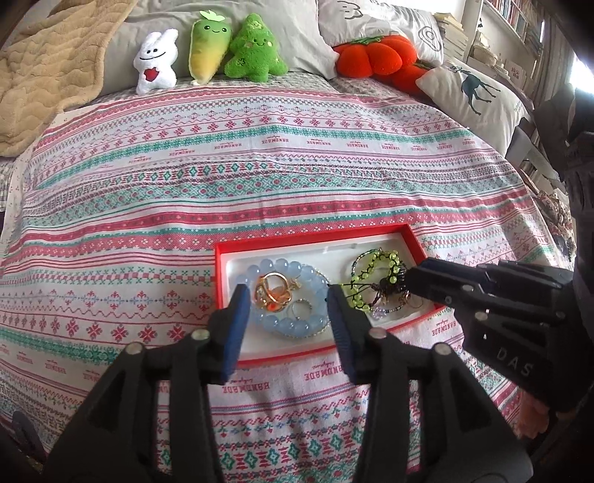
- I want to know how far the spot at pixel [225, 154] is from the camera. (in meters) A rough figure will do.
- About 0.30 m.
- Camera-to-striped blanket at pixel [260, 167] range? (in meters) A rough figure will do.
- About 0.28 m.
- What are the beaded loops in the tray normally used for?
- Wearing on the wrist as jewelry
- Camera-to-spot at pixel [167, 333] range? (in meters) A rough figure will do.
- About 0.16 m.
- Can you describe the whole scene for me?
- A bed is covered with a patterned blanket in red, green and white, and a red-rimmed tray holding bracelets and other jewelry sits on it. Plush toys and pillows are lined up at the far end, with shelves of books in the background. Black gripper fingers reach in from the bottom of the view.
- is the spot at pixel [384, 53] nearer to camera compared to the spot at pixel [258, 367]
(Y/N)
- N.
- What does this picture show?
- It shows a black gripper in front of a red-rimmed tray of jewelry on a bed with a patterned blanket, plush toys and pillows.
